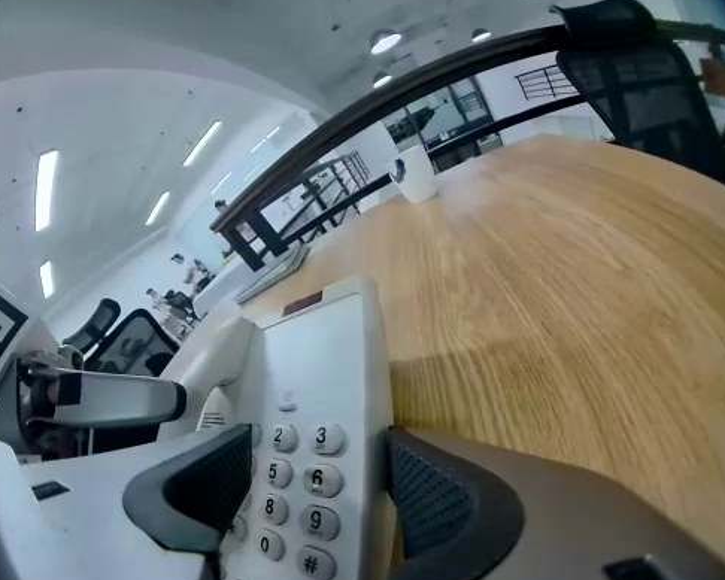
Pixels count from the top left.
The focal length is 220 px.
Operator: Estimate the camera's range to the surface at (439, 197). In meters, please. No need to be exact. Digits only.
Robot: 0.39
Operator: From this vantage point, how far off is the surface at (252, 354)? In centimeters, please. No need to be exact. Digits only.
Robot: 12
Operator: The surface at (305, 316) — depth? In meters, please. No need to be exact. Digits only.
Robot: 0.13
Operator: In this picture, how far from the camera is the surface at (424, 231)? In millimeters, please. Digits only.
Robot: 313
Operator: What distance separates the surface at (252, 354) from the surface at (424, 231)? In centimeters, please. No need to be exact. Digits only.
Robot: 27
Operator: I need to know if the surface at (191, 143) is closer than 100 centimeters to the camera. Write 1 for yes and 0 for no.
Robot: 0
